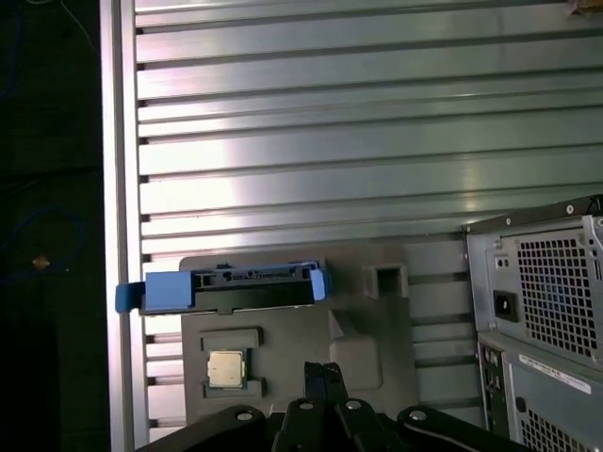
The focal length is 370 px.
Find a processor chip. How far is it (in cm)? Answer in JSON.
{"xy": [224, 364], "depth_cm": 33.7}
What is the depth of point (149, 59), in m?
0.384
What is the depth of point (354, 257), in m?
0.359
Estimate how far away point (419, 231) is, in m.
0.365
